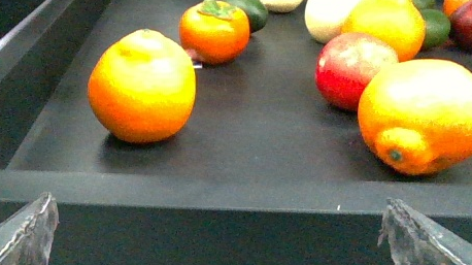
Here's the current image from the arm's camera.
Operator: What's the distance from my viewpoint to the red fruit at (354,57) (centimetres)?
Robot: About 37.8cm
Operator: need to line the fingers up with the knobbly orange citrus at (140,86), which way, left or right?
Robot: Left
Operator: Could you work out how far sideways the hand needs to shift to line up with the red fruit at (354,57) (centimetres)?
Robot: 15.0cm right
